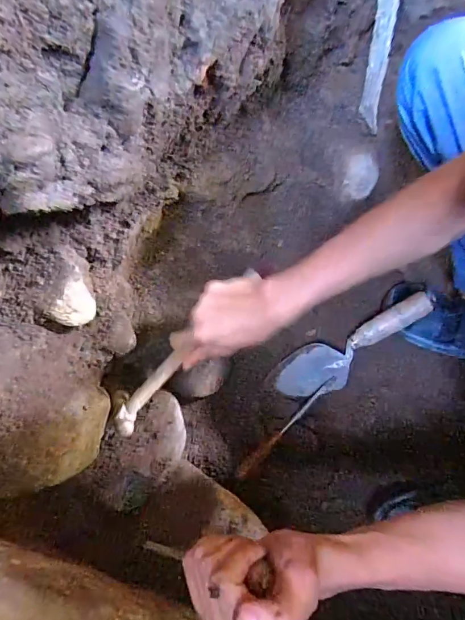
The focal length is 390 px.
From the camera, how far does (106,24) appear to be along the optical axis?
291mm

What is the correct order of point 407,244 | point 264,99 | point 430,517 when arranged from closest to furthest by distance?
point 430,517
point 407,244
point 264,99

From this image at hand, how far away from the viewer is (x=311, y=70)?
609 millimetres

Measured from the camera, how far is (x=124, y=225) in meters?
0.473

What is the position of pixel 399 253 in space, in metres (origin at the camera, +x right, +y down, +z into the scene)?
(0.180, -0.061, 0.420)

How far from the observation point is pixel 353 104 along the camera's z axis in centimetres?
65.8

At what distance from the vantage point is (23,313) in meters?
0.400

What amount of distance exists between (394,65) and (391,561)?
724mm

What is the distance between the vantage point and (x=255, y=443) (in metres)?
0.586

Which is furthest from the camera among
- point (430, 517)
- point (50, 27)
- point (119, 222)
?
point (119, 222)

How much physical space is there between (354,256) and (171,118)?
0.242 metres

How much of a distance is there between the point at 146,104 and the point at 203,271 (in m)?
0.296

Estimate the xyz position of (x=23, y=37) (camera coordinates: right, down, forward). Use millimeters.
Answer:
(-143, -186, 267)

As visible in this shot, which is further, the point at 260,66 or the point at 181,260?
the point at 181,260

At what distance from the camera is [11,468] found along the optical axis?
14.11 inches

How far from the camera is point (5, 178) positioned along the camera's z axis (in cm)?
30.1

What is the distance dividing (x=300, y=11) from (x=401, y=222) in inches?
12.67

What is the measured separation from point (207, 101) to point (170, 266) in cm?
23.2

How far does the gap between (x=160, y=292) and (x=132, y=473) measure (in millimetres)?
241

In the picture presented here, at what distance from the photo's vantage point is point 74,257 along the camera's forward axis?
42.6cm

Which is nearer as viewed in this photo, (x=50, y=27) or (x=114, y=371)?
(x=50, y=27)

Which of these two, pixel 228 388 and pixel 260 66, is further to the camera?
pixel 228 388

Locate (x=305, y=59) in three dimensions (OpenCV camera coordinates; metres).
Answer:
(0.110, -0.376, 0.586)
